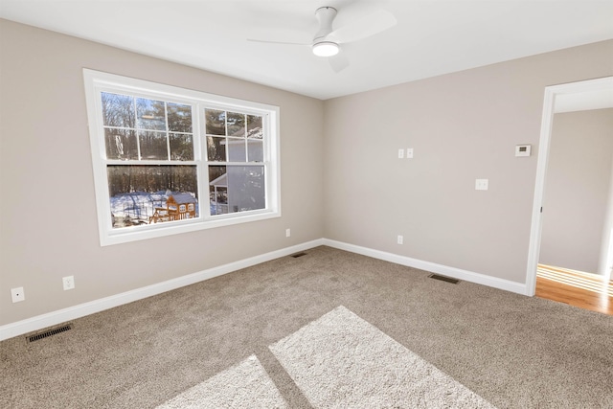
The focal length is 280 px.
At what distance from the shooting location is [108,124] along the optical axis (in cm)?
272

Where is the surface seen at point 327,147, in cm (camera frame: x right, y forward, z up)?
(36, 478, 98)

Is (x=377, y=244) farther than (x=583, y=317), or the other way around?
(x=377, y=244)

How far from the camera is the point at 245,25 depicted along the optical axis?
2223mm

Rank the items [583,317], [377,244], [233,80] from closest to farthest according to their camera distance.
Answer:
[583,317] < [233,80] < [377,244]

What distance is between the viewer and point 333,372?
1.88m

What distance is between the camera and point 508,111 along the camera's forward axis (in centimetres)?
299

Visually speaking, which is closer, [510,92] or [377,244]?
[510,92]

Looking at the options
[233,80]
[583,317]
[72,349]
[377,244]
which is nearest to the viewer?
[72,349]

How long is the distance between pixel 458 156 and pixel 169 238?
3549 mm

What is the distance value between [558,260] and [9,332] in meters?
7.82

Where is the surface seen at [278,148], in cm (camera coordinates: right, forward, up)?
(-42, 411, 83)

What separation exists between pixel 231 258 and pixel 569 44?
426cm

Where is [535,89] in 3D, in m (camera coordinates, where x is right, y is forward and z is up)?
(2.35, 2.82, 1.18)

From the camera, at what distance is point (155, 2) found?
6.28ft

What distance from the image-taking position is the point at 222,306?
9.09 feet

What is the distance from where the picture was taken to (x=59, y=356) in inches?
79.8

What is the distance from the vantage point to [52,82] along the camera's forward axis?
7.63 ft

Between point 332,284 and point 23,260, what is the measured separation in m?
2.90

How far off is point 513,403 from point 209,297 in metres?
2.64

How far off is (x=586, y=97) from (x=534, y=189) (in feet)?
7.23

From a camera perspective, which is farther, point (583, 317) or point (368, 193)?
point (368, 193)

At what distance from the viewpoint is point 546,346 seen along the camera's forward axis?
2.13m
